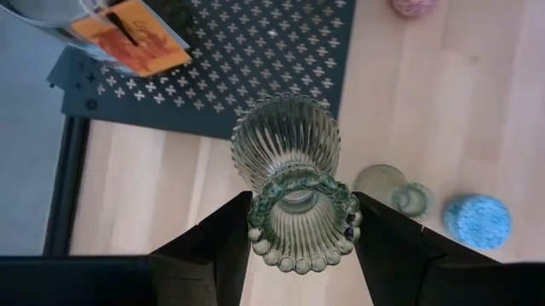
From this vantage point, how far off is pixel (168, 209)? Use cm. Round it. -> Close to 35 cm.
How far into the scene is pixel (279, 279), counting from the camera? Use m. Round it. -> Roughly 0.35 m from the viewpoint.
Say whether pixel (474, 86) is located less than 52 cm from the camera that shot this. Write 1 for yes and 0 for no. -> 1
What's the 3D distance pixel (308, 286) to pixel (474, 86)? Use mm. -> ~329 mm
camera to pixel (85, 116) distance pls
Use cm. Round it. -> Approximately 22 cm.
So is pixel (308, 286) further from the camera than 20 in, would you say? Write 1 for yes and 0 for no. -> 0
